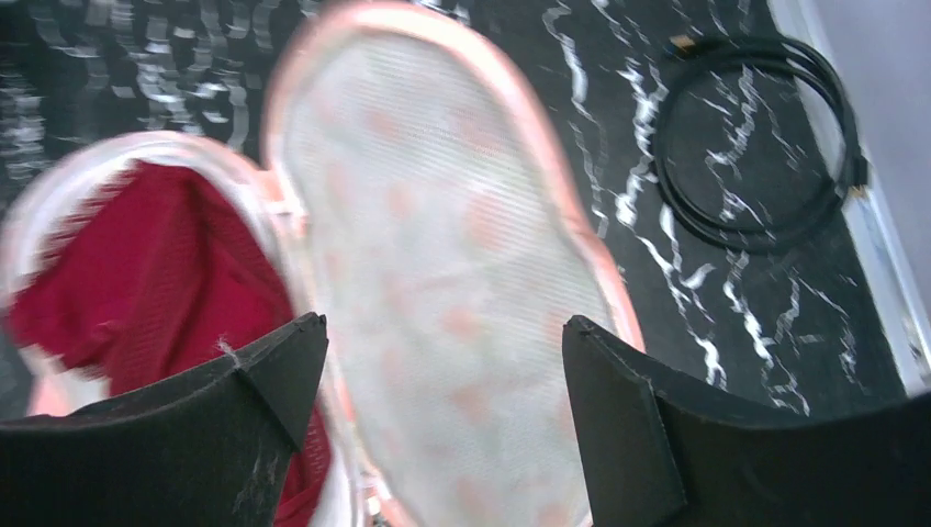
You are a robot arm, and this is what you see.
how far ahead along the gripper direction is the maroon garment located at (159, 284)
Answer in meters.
Approximately 0.081 meters
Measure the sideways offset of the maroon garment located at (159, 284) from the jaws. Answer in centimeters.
16.1 centimeters to the left
